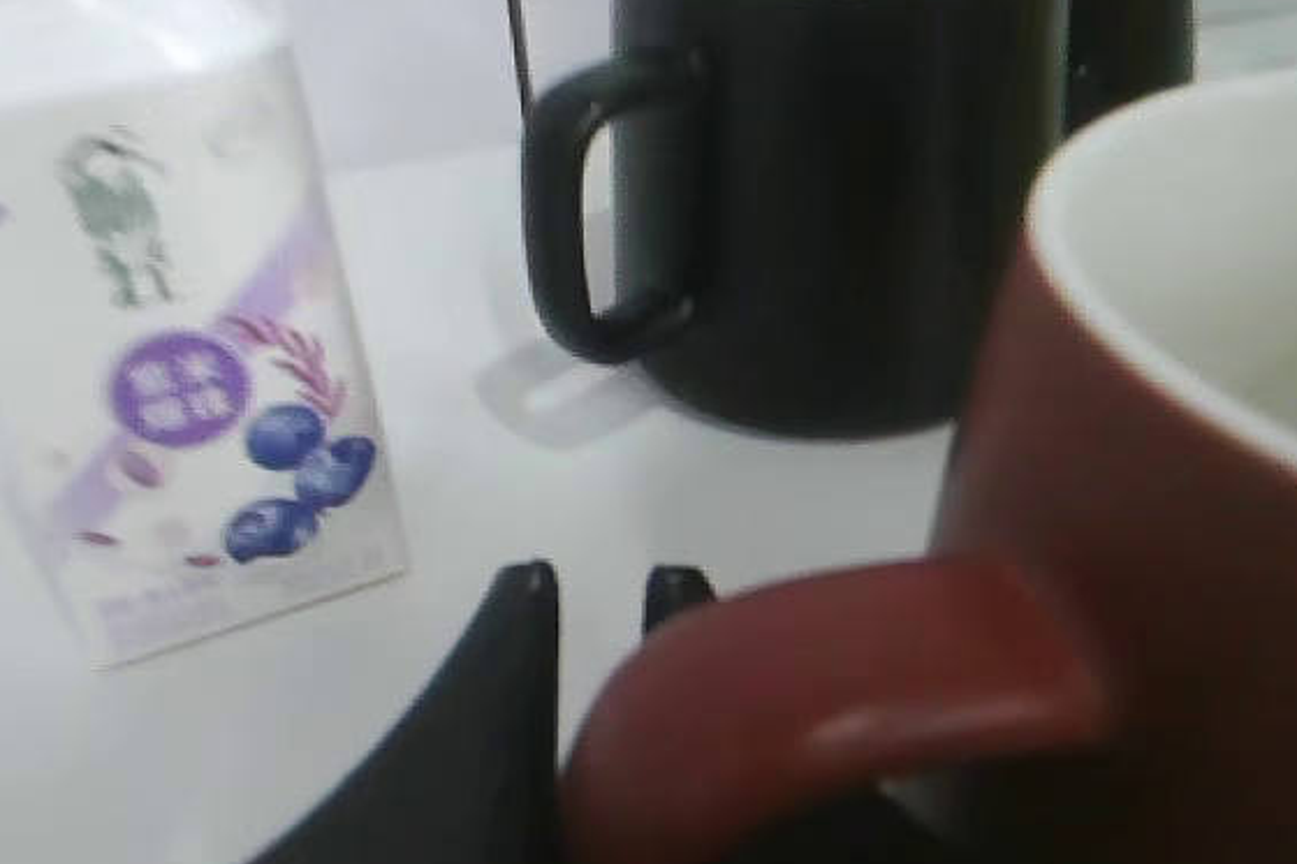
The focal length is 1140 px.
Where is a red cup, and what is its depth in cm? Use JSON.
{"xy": [1085, 679], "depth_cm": 6.6}
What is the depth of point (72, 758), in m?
0.171
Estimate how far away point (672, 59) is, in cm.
19.2
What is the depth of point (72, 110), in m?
0.144
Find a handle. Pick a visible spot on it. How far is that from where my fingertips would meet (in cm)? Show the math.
Where the fingertips would meet: at (599, 675), depth ≈ 12.0 cm
Handle: at (781, 698), depth ≈ 6.7 cm
Forward = object depth - fingertip depth = 6.7 - 12.0 = -5.3 cm
Right of the fingertips ≈ 1.0 cm
Down from the fingertips ≈ -1.4 cm
Straight-line distance = √(forward² + right² + down²) = √((-5.3)² + 1.0² + (-1.4)²) = 5.6 cm
